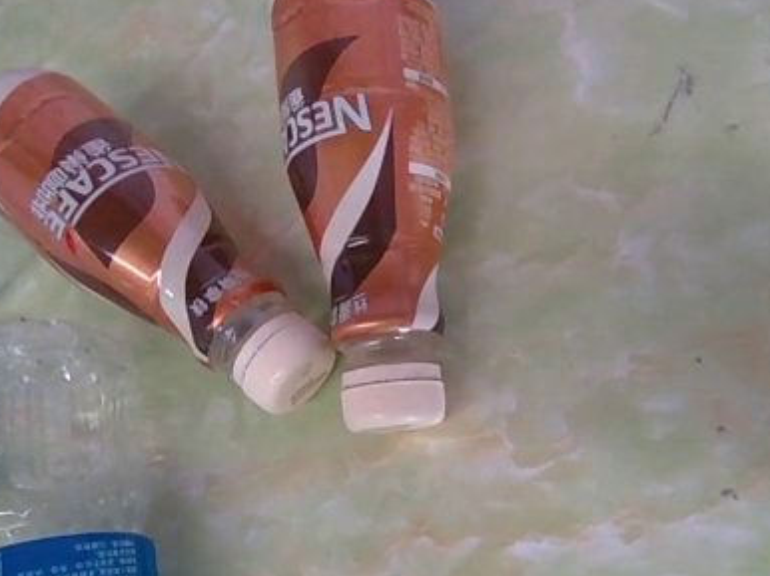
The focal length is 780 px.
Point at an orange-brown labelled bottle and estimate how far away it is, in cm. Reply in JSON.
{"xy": [90, 190], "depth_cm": 25.9}
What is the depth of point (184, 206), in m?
0.27
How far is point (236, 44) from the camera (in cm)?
34.0
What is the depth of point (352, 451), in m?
0.26
